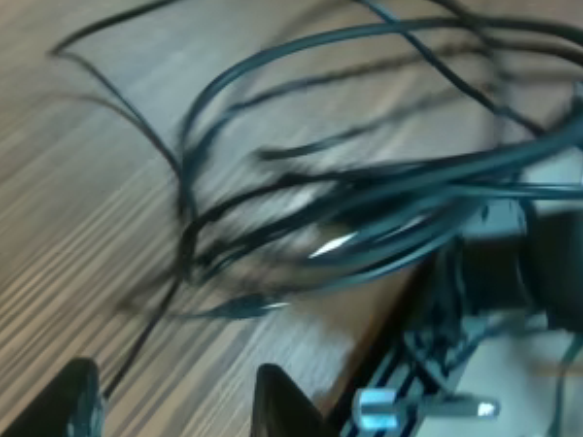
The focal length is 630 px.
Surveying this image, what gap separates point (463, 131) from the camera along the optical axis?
0.633 meters

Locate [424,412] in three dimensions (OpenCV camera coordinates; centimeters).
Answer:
(8.9, 13.4, 47.1)

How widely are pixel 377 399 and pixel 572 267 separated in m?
0.158

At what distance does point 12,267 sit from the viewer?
343mm

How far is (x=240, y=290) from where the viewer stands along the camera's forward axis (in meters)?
0.441

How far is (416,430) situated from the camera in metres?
0.496

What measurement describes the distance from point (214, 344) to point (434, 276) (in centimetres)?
19.7

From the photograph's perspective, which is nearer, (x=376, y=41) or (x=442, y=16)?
(x=376, y=41)

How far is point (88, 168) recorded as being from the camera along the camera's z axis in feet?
1.254

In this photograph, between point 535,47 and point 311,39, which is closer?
point 311,39

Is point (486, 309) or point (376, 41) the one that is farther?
point (376, 41)

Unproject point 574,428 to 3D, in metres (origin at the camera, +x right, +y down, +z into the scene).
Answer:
(0.828, 0.621, 2.099)

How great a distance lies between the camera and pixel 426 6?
634 mm

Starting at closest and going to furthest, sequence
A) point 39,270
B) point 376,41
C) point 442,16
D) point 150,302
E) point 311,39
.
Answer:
1. point 39,270
2. point 150,302
3. point 311,39
4. point 376,41
5. point 442,16

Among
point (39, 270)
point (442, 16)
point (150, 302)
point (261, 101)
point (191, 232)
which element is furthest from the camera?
point (442, 16)

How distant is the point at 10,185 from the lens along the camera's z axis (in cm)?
34.9

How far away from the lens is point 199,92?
0.445m

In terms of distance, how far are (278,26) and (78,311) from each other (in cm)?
27.9

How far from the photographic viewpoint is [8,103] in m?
0.355

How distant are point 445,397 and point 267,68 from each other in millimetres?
280

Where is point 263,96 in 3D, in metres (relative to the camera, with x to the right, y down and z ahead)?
(-0.023, -0.094, 0.483)

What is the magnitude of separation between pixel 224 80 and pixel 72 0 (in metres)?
0.124

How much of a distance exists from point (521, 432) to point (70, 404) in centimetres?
204.8
